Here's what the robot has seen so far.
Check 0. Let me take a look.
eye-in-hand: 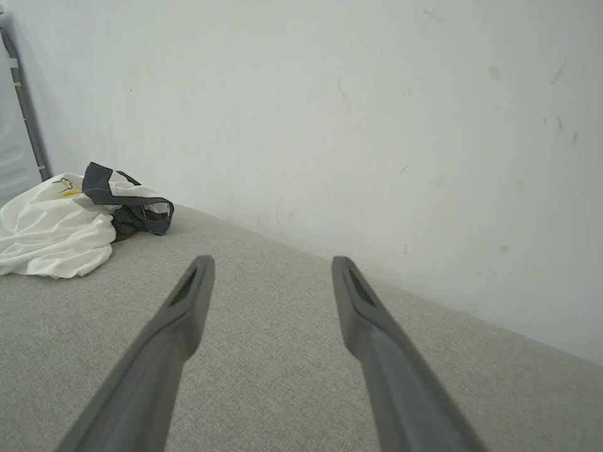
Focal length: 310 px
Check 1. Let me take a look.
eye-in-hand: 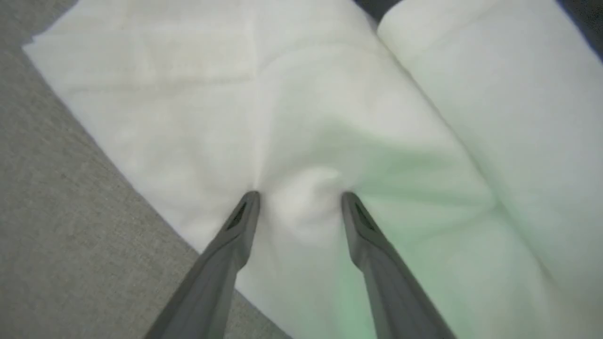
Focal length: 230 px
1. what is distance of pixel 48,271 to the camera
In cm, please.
9.6 cm
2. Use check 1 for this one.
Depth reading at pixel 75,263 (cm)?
9.8 cm
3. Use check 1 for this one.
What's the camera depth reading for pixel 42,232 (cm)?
9.5 cm
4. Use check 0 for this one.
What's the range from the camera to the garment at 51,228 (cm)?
37.0 cm
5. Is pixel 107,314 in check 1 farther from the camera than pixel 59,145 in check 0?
no
